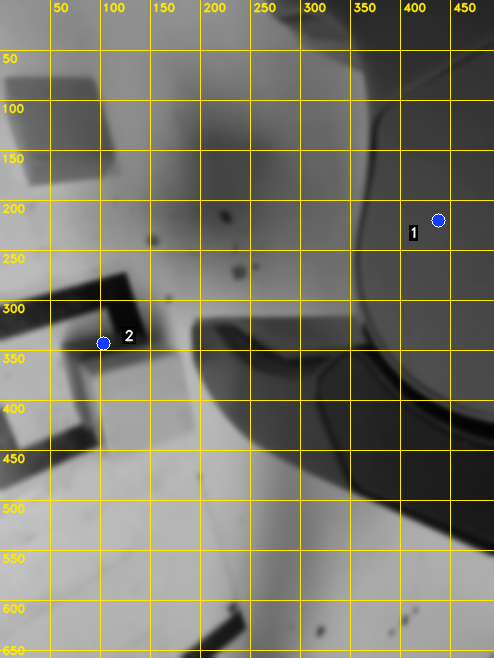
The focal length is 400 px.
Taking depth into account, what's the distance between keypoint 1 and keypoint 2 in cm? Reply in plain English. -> The segment joining keypoint 1 and keypoint 2 has a length of 19.7 centimeters.
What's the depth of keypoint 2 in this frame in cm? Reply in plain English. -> From the viewpoint of this photo, keypoint 2 is 21.9 centimeters away.
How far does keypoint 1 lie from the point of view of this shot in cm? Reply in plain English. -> The distance between the lens and keypoint 1 is 5.4 centimeters.
